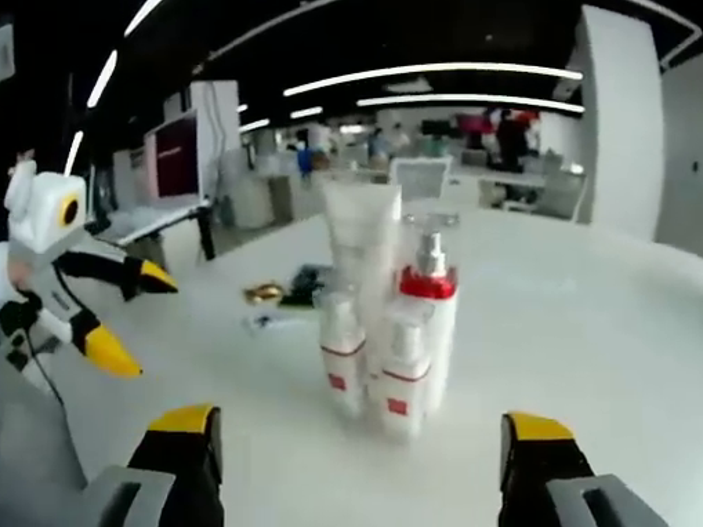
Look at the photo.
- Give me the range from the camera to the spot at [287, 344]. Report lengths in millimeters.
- 338 mm, roughly.
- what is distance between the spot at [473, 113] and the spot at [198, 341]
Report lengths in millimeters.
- Around 4252 mm, point to point.
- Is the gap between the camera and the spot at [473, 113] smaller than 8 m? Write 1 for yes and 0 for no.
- 1
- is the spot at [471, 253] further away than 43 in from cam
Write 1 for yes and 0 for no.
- 0
